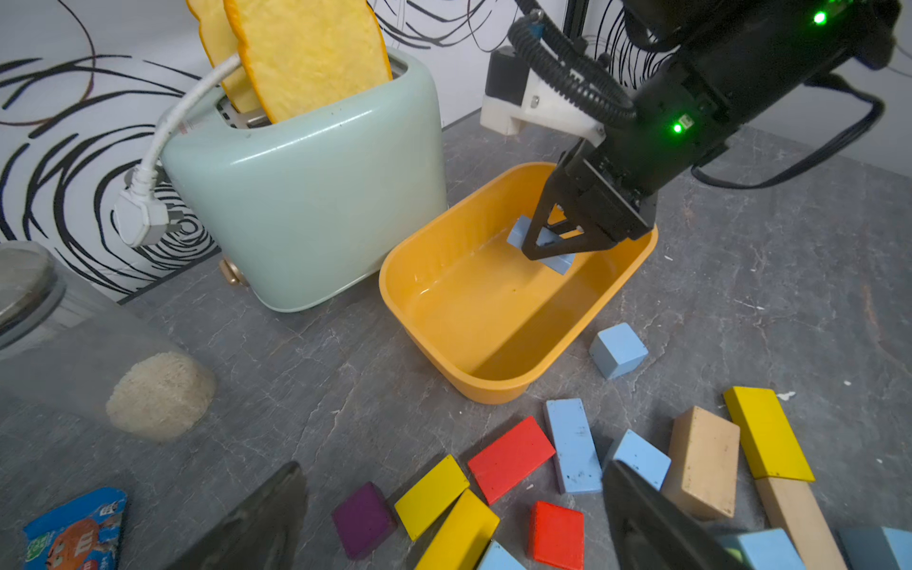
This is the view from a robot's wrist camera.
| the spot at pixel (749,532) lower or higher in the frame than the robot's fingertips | lower |
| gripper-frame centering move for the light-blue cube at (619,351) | right: 5.3 in / down: 2.9 in |
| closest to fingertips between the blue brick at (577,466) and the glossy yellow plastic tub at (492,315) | the blue brick |
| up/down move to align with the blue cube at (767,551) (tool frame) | down: 4.9 in |
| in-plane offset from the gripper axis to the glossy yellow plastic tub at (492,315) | right: 1.5 in / down: 3.1 in |
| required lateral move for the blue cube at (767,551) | right |
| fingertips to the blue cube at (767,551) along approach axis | 1.5 in |
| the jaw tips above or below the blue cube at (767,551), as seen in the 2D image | above |
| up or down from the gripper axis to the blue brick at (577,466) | down |
